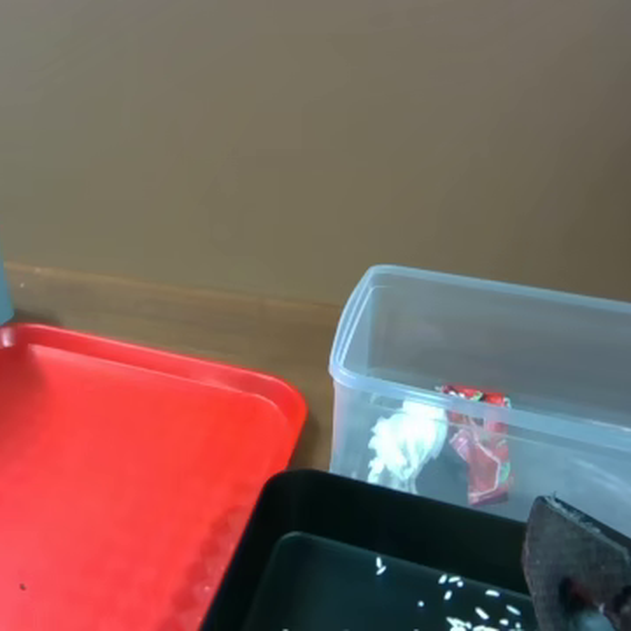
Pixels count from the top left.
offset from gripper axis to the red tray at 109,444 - 9.9 cm left, then 17.3 cm down
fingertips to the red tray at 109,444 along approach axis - 24.7 cm
